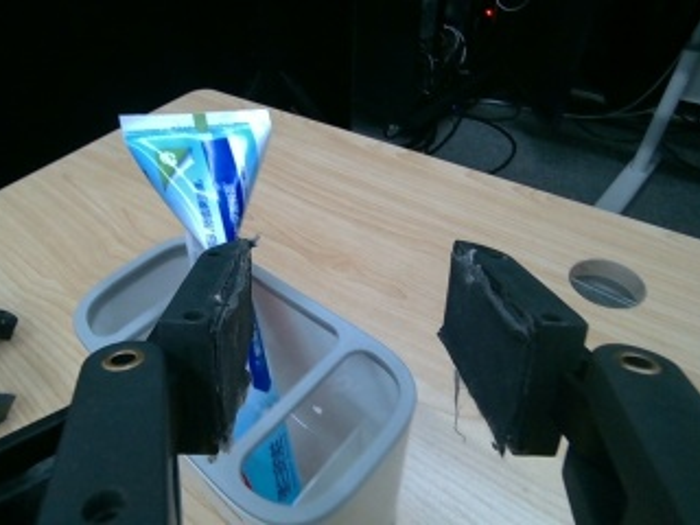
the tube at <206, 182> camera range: 0.175 m
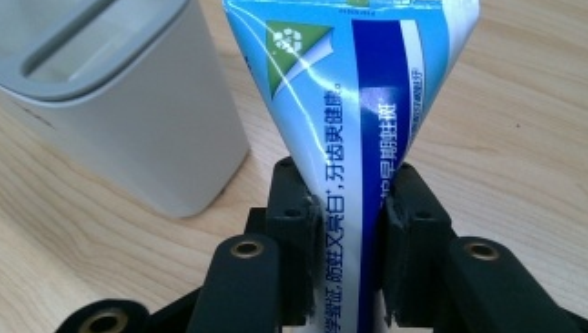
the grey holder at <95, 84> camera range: 0.129 m
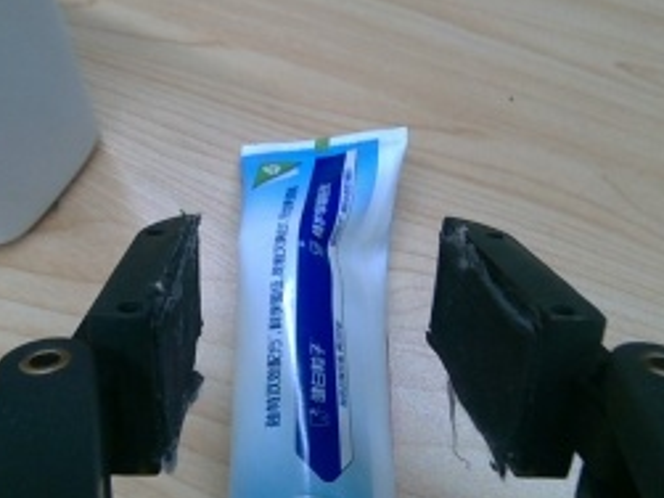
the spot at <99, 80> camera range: 0.222 m
